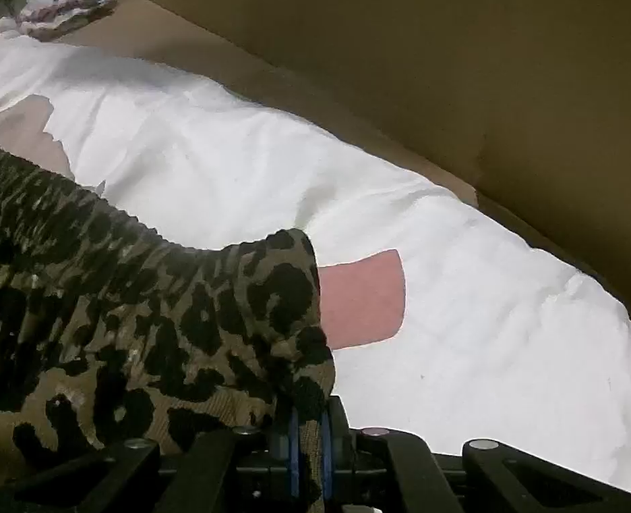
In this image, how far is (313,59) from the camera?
0.38m

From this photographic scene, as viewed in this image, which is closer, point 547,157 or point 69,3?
point 547,157

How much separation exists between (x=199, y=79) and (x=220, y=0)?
0.14 metres

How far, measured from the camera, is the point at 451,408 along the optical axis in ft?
0.62

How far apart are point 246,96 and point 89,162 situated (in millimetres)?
148

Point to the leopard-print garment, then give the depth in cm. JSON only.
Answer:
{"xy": [48, 318], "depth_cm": 18.1}

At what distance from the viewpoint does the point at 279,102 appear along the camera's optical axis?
14.99 inches

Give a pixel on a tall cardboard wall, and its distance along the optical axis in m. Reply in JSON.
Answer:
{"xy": [553, 55], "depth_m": 0.214}

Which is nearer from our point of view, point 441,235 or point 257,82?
point 441,235

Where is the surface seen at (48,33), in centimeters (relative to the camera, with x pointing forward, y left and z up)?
(50.3, 31.9, 27.3)

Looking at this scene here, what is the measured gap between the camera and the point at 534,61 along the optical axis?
22.5cm

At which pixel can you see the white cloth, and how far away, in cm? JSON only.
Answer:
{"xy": [486, 318], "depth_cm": 22.0}

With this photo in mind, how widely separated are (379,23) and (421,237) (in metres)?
0.15

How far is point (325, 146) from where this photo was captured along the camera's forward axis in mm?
304

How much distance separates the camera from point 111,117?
32.0 cm

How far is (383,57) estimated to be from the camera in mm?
317

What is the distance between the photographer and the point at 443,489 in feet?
0.22

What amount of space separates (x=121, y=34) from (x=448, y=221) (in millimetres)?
441

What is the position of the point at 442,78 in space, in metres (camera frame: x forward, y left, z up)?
(0.285, -0.077, 0.108)

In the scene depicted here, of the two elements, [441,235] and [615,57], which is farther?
[441,235]
